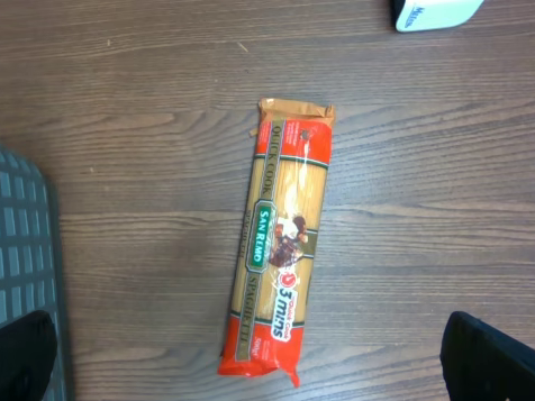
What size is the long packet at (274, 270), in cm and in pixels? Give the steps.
True span: about 31.3 cm
Edges: (259, 375), (300, 101)
Span in the image = sqrt((300 - 259)^2 + (375 - 101)^2) = 277 px
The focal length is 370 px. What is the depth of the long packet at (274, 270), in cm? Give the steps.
Depth = focal length * true span / span in the image = 370 * 31.3 / 277 = 41.8 cm
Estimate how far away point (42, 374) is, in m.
0.088
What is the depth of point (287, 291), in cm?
39.4
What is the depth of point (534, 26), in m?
0.439
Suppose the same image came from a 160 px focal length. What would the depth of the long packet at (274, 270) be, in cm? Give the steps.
Depth = focal length * true span / span in the image = 160 * 31.3 / 277 = 18.1 cm
